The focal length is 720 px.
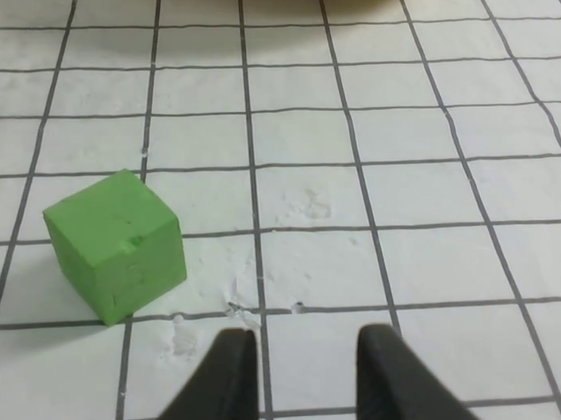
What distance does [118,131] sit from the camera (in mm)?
328

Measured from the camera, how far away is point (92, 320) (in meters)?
0.256

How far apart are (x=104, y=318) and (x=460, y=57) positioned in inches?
8.90

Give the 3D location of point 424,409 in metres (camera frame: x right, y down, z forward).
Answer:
(0.017, 0.024, 0.088)

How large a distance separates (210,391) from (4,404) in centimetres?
16.6

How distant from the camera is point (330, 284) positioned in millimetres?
268

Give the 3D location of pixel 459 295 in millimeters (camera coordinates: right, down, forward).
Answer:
(65, 31, 265)

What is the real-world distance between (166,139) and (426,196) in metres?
0.118

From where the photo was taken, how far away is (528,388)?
0.239 meters

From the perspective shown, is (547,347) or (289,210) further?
(289,210)

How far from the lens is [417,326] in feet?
0.838

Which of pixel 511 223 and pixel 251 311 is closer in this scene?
pixel 251 311

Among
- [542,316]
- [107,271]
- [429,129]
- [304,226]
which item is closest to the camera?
[107,271]

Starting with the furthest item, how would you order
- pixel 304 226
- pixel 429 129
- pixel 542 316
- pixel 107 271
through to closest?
pixel 429 129, pixel 304 226, pixel 542 316, pixel 107 271

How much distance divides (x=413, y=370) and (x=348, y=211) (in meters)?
0.197

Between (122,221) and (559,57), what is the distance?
0.812 ft

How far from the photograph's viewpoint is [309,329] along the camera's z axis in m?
0.254

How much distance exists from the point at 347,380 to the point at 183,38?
21.9 centimetres

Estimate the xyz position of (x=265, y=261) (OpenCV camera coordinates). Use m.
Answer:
(-0.006, 0.020, 0.276)

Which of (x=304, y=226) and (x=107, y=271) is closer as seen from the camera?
(x=107, y=271)

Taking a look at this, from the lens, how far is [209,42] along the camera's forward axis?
1.243ft

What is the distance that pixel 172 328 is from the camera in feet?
0.833

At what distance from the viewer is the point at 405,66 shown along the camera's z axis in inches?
14.35
